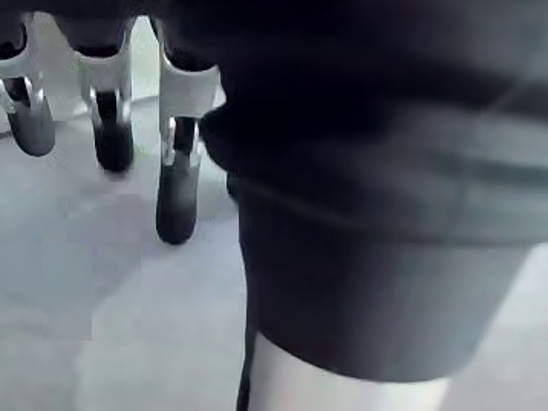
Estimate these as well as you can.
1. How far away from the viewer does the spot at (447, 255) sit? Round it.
7 cm
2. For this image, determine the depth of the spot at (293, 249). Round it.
7 cm
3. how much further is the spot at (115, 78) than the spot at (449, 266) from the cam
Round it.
7 cm
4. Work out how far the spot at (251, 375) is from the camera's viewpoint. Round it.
8 cm
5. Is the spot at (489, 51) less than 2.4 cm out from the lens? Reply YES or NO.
NO
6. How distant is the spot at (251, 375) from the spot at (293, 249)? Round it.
3 cm
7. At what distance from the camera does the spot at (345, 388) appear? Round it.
7 cm
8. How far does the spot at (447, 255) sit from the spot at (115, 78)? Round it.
11 cm
